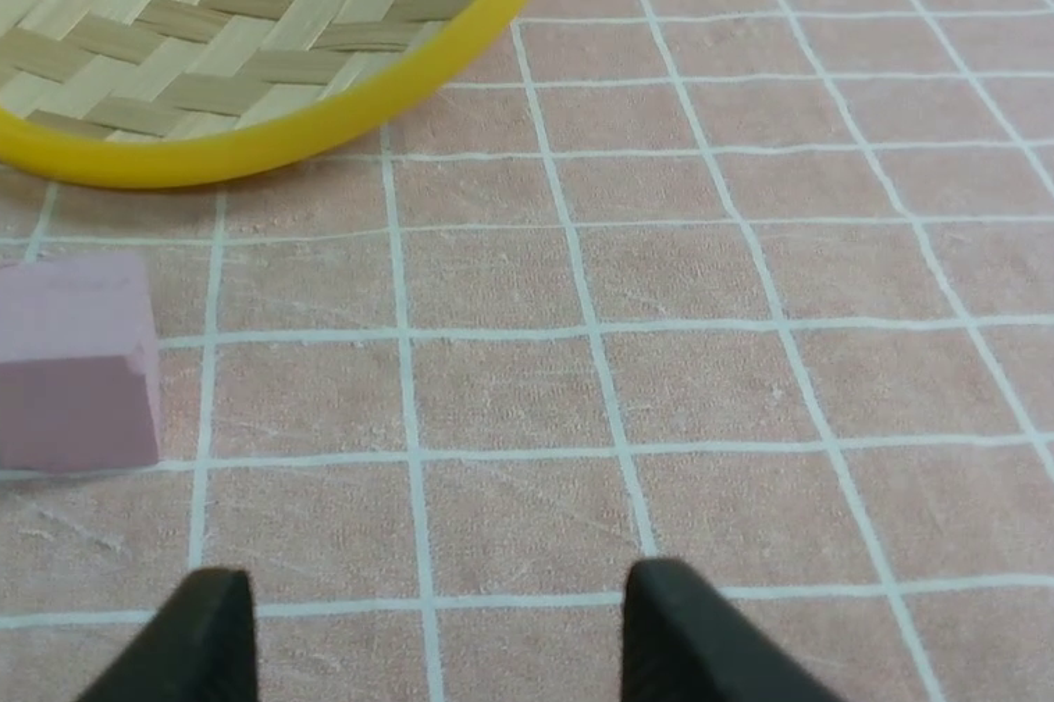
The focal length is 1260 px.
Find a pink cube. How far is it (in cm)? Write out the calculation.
Location: (70, 345)
Endpoints: (59, 259), (77, 470)
Span in pixels = sqrt((77 - 59)^2 + (470 - 259)^2) = 212 px
Real span ≈ 4.7 cm
Depth = focal length * real span / span in pixels = 1260 * 4.7 / 212 = 27.9 cm
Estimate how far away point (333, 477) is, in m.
0.283
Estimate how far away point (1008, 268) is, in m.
0.337
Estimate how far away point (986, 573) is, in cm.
26.4
